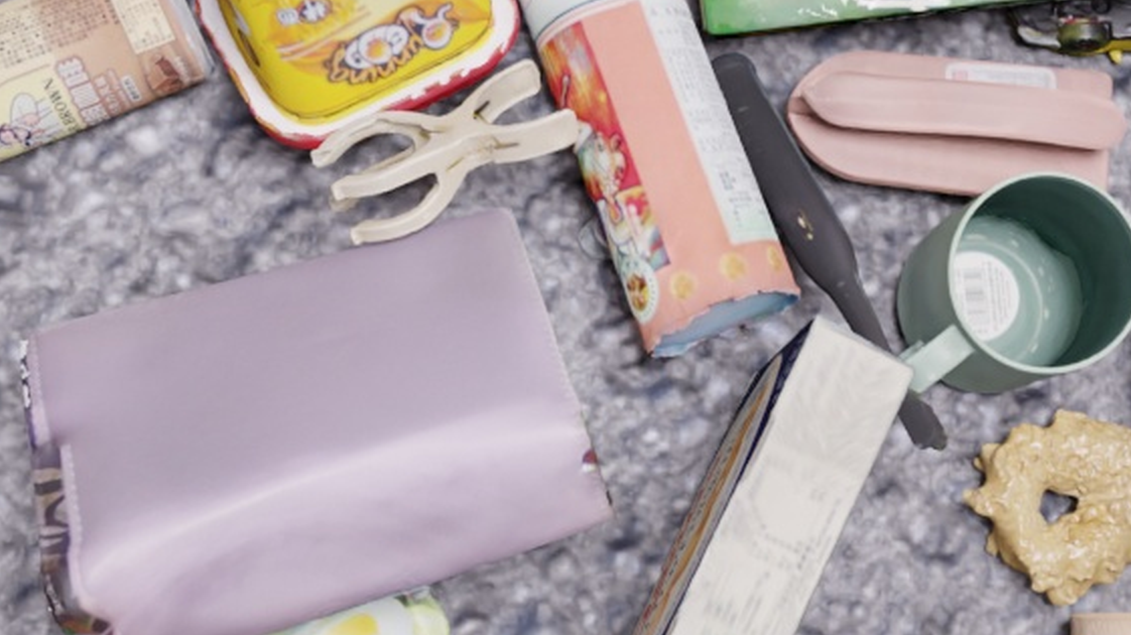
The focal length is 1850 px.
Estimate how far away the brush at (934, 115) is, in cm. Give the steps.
Edge pixels: (786, 110), (1122, 138)
True size across the view ≈ 14.9 cm
Size in pixels = √((1122 − 786)² + (138 − 110)²) = 337 px
Depth = focal length × true size / size in pixels = 1850 × 14.9 / 337 = 81.8 cm
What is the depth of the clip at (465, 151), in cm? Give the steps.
Edge pixels: (352, 240), (579, 120)
True size across the view ≈ 10.2 cm
Size in pixels = √((579 − 352)² + (240 − 120)²) = 257 px
Depth = focal length × true size / size in pixels = 1850 × 10.2 / 257 = 73.4 cm
